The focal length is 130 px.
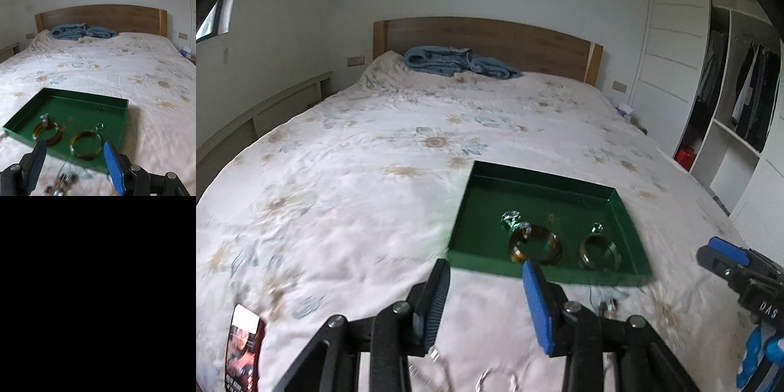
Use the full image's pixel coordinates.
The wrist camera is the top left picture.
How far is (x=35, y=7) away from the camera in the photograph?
1451 mm

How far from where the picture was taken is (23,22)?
5.193 ft

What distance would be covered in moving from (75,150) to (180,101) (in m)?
0.40

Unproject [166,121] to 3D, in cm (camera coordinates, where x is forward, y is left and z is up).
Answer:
(33.4, -20.2, -6.3)

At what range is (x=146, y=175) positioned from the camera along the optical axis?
7.0 centimetres

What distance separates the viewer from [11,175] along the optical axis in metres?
0.06

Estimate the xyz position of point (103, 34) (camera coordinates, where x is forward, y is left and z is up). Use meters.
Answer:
(1.337, -0.090, 0.703)

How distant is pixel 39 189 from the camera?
185 millimetres

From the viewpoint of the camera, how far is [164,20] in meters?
1.37

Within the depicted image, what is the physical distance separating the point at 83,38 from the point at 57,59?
62.3cm

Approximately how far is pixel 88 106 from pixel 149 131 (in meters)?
0.20

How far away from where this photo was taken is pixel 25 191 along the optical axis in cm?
5.3

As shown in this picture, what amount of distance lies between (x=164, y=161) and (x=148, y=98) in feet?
0.78

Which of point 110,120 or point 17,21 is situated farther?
point 17,21

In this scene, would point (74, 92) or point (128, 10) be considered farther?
point (128, 10)

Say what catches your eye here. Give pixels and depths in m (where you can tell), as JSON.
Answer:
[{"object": "green tray", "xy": [22, 120], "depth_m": 0.344}, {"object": "watch", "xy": [44, 118], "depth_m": 0.333}, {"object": "small silver ring", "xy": [99, 126]}, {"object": "wooden headboard", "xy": [102, 16], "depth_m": 1.481}]

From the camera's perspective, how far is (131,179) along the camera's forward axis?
72mm

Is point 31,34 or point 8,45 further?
point 31,34
